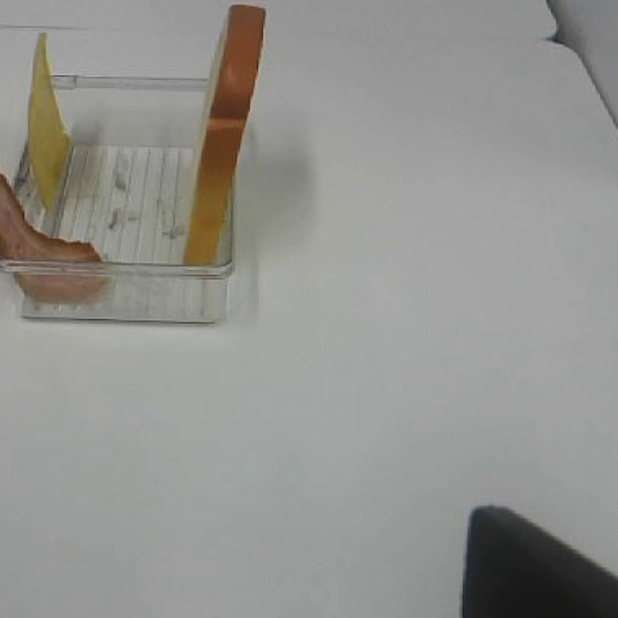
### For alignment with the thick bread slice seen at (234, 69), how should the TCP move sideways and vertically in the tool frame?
2.9cm to the right, 6.3cm up

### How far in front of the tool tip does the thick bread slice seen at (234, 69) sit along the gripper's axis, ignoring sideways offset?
34.9cm

